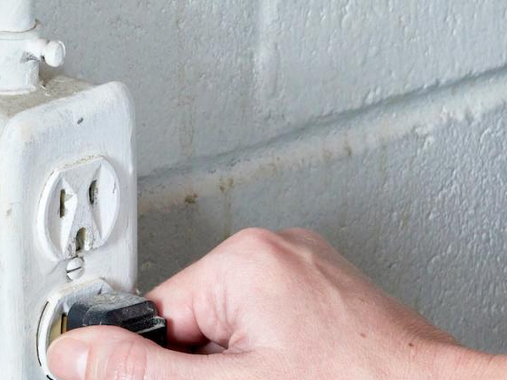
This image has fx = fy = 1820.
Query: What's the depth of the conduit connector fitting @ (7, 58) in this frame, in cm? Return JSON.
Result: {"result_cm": 57.8}
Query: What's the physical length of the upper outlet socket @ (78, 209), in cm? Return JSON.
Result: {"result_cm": 3.6}
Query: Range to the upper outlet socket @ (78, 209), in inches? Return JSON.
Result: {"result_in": 22.9}
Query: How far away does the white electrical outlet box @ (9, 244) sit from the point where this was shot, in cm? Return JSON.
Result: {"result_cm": 56.5}
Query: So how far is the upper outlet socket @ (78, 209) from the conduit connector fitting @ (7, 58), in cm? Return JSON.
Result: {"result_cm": 5.3}
